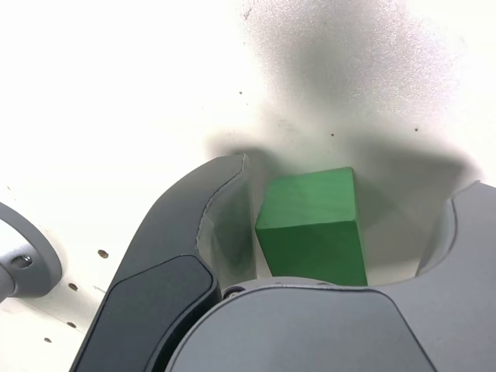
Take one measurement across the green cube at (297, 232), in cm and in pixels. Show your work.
Actual size: about 3.9 cm
Edge pixels: (258, 238), (359, 225)
Size in pixels = sqrt((359 - 258)^2 + (238 - 225)^2) = 102 px
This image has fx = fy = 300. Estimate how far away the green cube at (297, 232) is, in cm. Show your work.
Distance from the camera = focal length * actual size / size in pixels = 300 * 3.9 / 102 = 11.5 cm
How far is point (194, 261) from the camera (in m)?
0.074
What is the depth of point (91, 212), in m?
0.201
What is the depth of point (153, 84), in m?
0.141
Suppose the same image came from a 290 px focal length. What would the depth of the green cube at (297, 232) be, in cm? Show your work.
Distance from the camera = focal length * actual size / size in pixels = 290 * 3.9 / 102 = 11.1 cm
